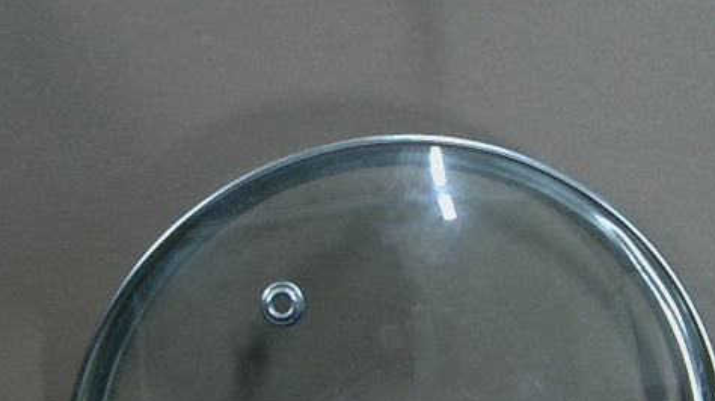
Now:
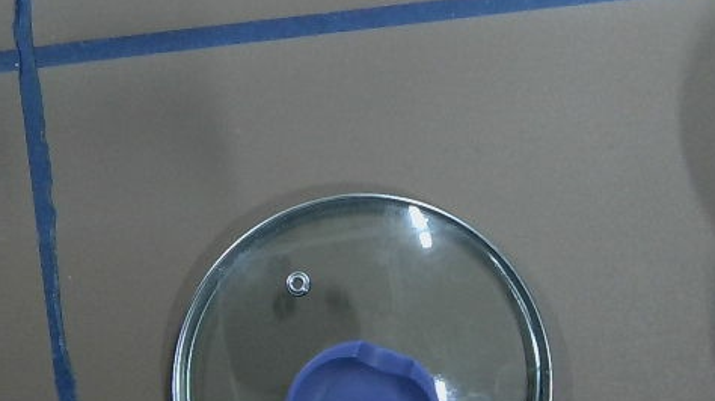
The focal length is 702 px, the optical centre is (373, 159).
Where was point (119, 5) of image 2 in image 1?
out of view
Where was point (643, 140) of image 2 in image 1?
out of view
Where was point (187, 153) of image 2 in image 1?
[127, 79]
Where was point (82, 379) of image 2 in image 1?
out of view
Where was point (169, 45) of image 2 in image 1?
out of view
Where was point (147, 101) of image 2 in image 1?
out of view
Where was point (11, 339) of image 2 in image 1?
out of view
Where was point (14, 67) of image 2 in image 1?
out of view
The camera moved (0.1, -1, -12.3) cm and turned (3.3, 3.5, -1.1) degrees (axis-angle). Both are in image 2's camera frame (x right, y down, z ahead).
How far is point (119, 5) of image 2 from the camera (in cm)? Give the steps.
In image 1: out of view, so can't triangulate
Depth ≈ 32.6 cm
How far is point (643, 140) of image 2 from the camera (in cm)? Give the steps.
In image 1: out of view, so can't triangulate
Depth ≈ 33.4 cm
